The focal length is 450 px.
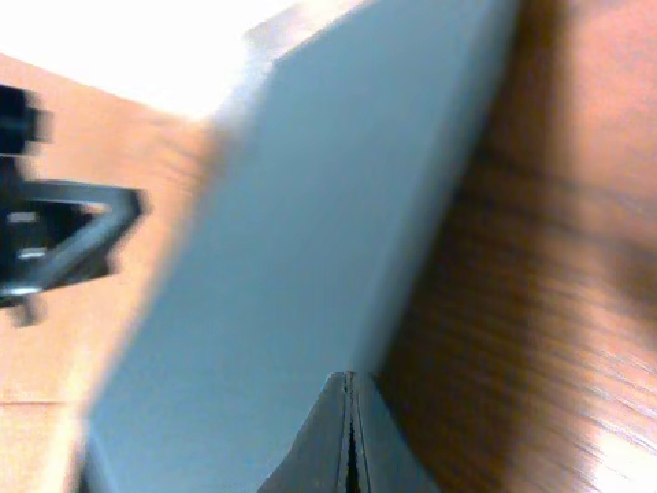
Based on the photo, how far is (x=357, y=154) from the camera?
221mm

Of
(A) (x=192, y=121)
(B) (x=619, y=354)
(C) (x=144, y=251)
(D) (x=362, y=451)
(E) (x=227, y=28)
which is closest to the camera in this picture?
(D) (x=362, y=451)

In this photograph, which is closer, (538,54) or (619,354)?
(619,354)

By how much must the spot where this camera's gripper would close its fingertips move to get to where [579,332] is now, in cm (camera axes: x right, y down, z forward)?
(6.7, -1.0, 2.7)

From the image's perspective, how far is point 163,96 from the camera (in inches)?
25.71

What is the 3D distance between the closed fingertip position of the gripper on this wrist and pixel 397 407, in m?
0.085

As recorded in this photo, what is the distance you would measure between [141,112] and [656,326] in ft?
2.708

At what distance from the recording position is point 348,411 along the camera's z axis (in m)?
0.078

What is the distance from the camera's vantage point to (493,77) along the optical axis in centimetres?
16.4

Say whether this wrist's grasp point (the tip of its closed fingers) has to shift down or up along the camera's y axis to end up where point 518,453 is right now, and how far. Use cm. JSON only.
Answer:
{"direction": "down", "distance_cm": 2.7}

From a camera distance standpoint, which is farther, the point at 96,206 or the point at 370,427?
the point at 96,206

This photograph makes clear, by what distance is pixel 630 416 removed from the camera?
10.8 centimetres

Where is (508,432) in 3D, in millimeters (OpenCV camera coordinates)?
(55, 57, 133)

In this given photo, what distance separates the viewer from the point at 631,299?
112 millimetres

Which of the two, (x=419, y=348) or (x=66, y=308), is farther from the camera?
(x=66, y=308)

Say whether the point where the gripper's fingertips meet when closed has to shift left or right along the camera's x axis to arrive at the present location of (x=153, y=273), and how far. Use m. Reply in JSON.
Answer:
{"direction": "left", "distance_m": 0.198}

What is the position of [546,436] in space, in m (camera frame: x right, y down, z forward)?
(0.062, 0.054, 0.124)

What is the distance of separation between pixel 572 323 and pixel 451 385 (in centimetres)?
4.8

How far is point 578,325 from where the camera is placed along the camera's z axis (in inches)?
4.82

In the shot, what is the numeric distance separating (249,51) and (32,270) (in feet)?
0.806

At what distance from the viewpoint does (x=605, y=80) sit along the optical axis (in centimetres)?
12.9

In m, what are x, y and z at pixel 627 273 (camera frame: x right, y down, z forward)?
(0.080, 0.007, 0.114)

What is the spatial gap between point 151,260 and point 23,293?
26.5 cm

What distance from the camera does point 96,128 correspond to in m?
0.819

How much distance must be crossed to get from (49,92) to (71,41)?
12.9 centimetres

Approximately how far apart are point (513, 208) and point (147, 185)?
1.881 ft

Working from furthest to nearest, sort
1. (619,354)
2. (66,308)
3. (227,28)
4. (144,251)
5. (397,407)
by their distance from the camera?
1. (66,308)
2. (144,251)
3. (227,28)
4. (397,407)
5. (619,354)
